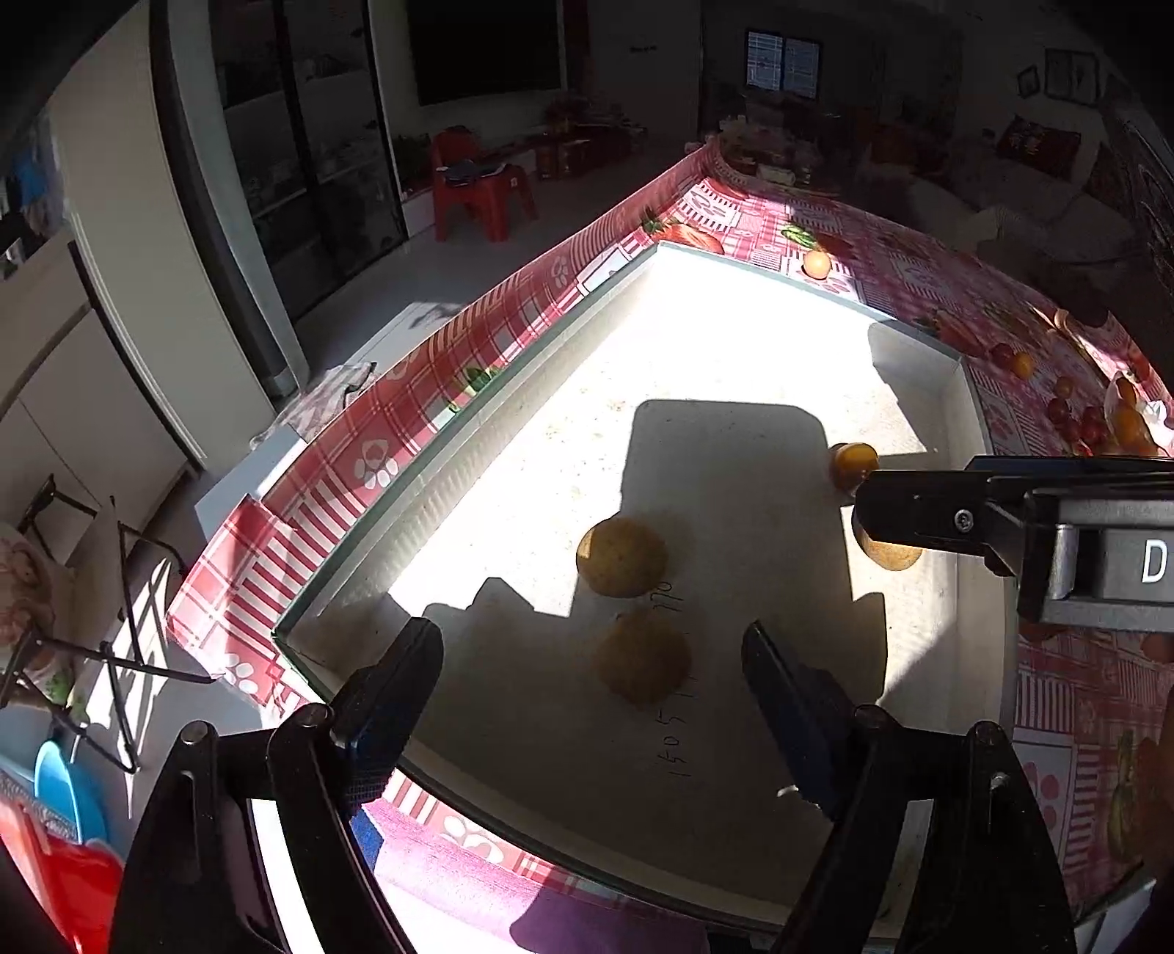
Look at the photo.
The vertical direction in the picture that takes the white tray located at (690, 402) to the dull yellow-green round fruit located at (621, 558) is down.
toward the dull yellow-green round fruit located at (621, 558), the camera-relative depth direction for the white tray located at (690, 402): closer
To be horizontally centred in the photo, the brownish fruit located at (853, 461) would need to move left.
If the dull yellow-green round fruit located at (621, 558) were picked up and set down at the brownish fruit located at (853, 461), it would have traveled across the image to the right.
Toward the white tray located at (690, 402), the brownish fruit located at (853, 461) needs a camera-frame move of 5.7 cm to the left, 3.0 cm up and 4.4 cm forward.
